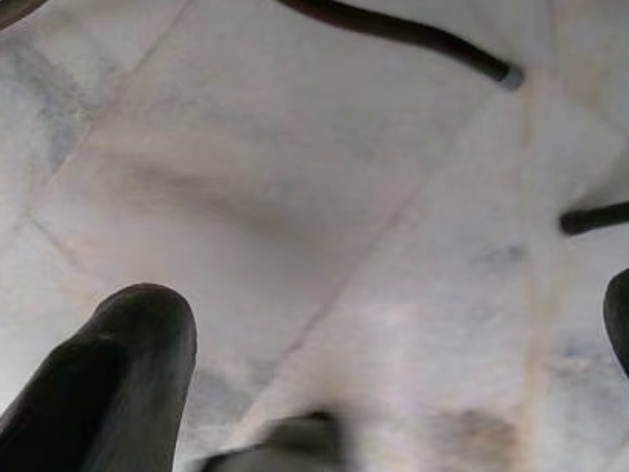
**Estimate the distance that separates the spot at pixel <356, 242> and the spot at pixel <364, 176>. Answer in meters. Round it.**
0.07

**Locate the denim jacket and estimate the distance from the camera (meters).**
can't see any denim jacket

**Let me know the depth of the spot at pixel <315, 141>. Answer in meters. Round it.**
0.65

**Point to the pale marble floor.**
<295, 187>

